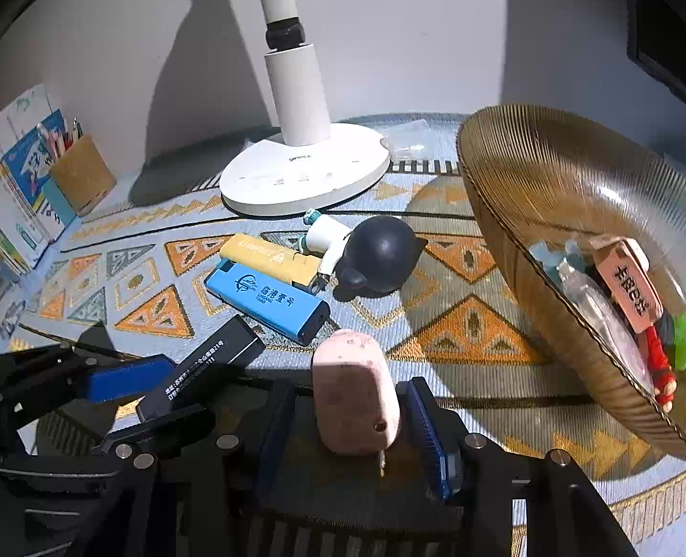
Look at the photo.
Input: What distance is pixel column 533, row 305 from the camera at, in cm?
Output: Close to 8.1 centimetres.
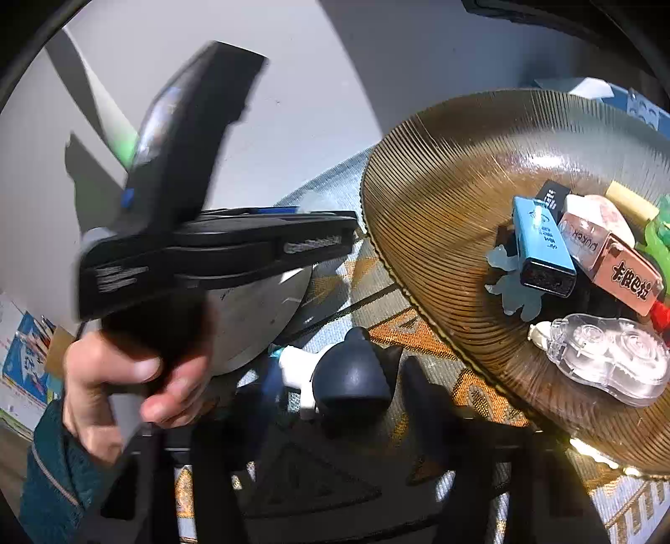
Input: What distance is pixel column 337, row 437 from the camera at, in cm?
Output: Close to 11.7 centimetres.
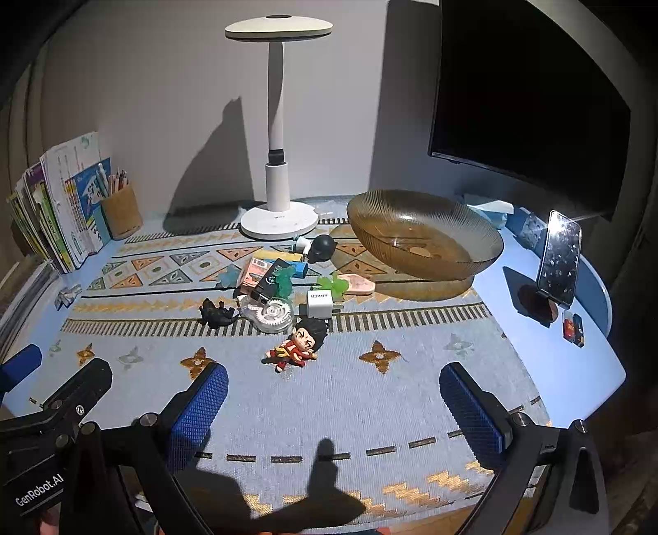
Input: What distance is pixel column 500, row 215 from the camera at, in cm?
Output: Close to 52.4 centimetres.
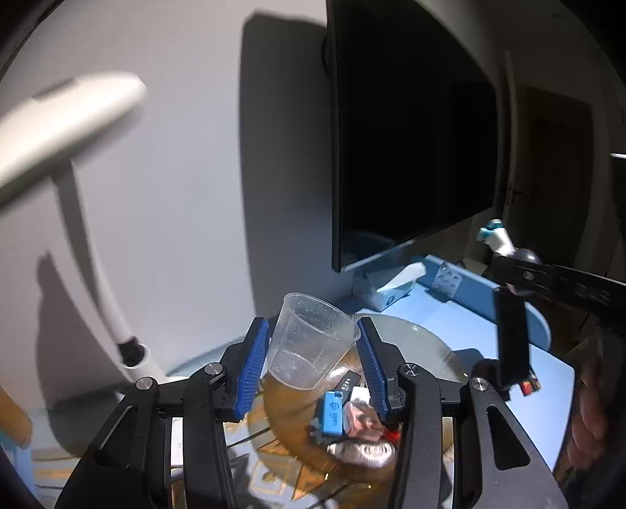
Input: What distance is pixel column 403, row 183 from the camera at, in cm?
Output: Close to 39.3 centimetres.
